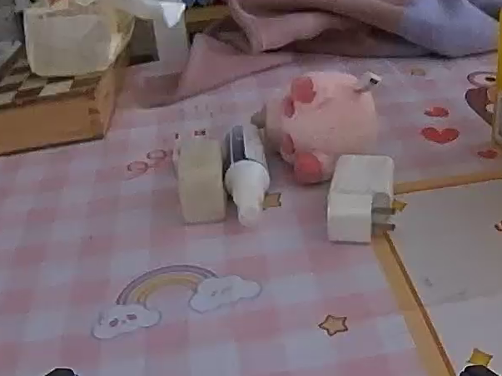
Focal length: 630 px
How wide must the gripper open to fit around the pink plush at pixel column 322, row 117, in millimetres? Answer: 90 millimetres.
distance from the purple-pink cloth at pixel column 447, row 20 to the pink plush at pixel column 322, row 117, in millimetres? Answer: 310 millimetres.
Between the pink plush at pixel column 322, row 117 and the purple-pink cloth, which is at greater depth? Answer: The purple-pink cloth.
